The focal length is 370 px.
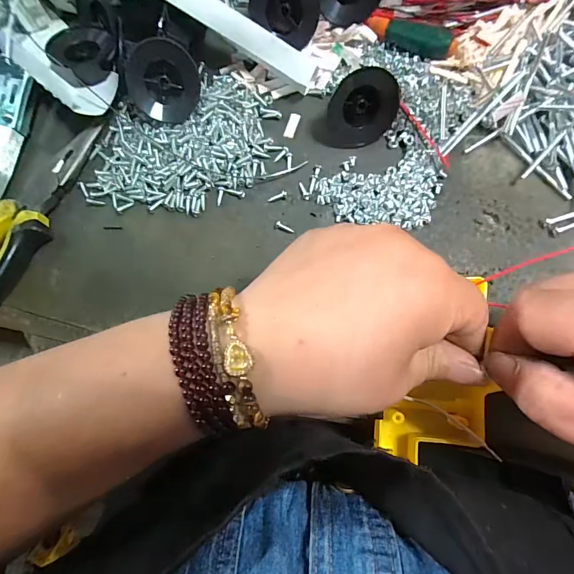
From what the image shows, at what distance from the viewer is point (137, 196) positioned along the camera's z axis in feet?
0.930

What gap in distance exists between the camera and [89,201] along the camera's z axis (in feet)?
0.930

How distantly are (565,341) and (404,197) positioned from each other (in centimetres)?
15.6

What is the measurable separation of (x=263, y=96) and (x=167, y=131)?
77mm

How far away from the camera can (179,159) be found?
283 millimetres

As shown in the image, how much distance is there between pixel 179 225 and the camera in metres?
0.279

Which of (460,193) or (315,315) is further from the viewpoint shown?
(460,193)

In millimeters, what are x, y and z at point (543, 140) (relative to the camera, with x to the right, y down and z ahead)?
(172, -97, 271)

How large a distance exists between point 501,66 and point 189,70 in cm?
21.7

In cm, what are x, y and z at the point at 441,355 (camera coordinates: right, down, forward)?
(6.9, 3.2, 16.9)

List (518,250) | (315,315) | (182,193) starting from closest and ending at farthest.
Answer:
(315,315), (518,250), (182,193)

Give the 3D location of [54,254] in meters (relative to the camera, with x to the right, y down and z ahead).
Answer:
(-0.176, -0.023, 0.277)

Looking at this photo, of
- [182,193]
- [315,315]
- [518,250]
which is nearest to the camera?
[315,315]

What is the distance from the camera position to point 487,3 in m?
0.295

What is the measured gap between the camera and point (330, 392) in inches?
5.11

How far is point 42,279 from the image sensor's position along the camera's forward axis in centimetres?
27.1

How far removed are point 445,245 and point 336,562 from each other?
198 millimetres

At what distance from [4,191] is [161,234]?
13.0cm

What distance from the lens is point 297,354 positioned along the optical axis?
0.418 feet

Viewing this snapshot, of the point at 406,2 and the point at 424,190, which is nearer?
the point at 424,190

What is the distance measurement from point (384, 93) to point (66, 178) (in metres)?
0.236

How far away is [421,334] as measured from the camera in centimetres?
13.0
